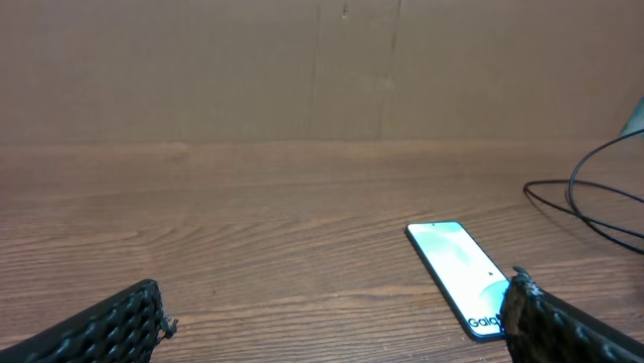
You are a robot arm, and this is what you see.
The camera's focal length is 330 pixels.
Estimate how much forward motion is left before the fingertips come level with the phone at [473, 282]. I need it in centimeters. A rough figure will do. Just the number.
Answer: 18
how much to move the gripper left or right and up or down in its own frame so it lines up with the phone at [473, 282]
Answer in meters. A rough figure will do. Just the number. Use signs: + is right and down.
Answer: [+0.15, +0.16]
